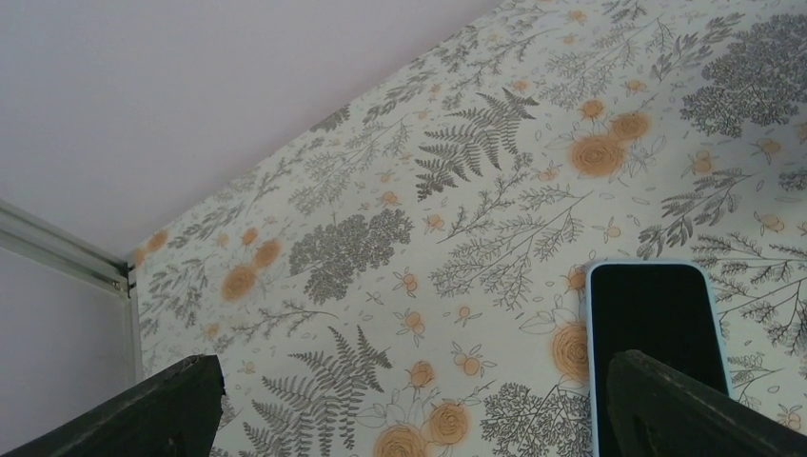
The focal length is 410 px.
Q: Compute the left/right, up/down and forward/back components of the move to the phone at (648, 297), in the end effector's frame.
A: 160 millimetres right; 88 millimetres down; 161 millimetres forward
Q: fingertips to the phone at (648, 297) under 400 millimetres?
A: yep
